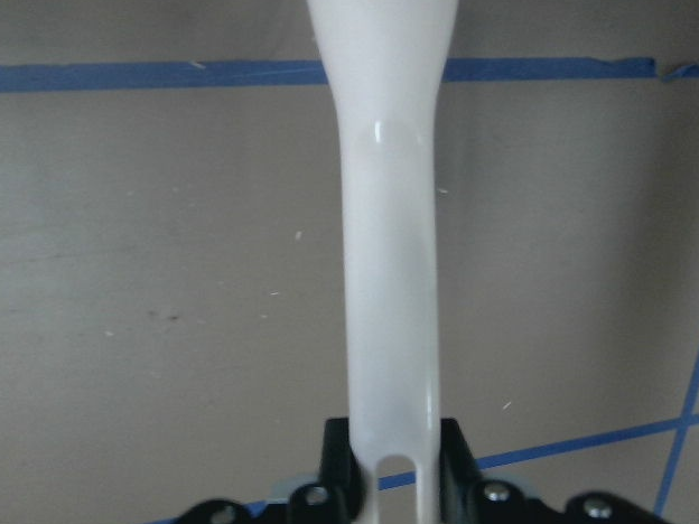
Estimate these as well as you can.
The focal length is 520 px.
Q: Who is nearer to the camera, point (576,309) or point (189,349)?
A: Point (189,349), by the look of it.
Q: Who is nearer to the camera, point (75,270) or point (214,419)?
A: Point (75,270), by the look of it.
Q: Who is nearer to the camera, point (277,22) or point (662,137)?
A: Point (277,22), by the look of it.
Q: What's the distance from my viewpoint to point (322,363)?
A: Roughly 27.9 centimetres.
Q: If you measured straight from point (576,309) to point (75,270) with a ruler, what would you get?
A: It comes to 26.7 centimetres.
